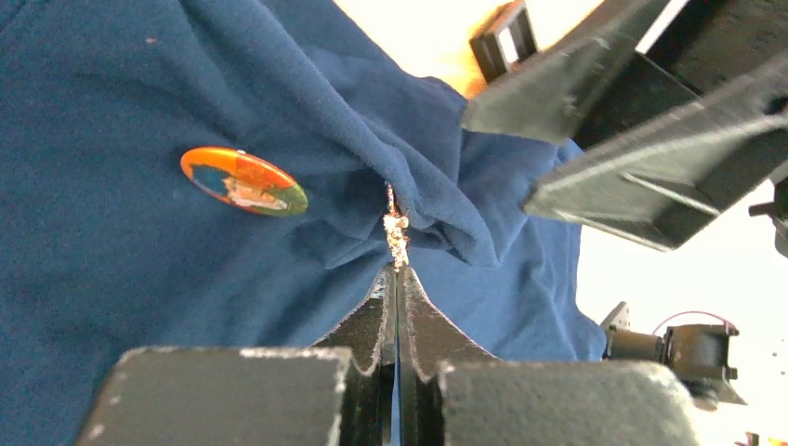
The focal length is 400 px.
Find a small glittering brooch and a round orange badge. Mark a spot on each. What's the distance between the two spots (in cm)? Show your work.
Small glittering brooch: at (396, 234), depth ~ 13.7 cm
Round orange badge: at (242, 182), depth ~ 16.8 cm
Offset across the image ~ 6.8 cm
Depth offset = 16.8 - 13.7 = 3.1 cm
Straight-line distance = sqrt(offset across the image**2 + depth offset**2) = sqrt(6.8**2 + 3.1**2) = 7.5 cm
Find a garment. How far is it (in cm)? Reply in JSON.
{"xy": [111, 259], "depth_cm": 15.0}
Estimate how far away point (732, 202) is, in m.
0.147
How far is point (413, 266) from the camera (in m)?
0.268
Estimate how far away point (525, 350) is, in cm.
35.2
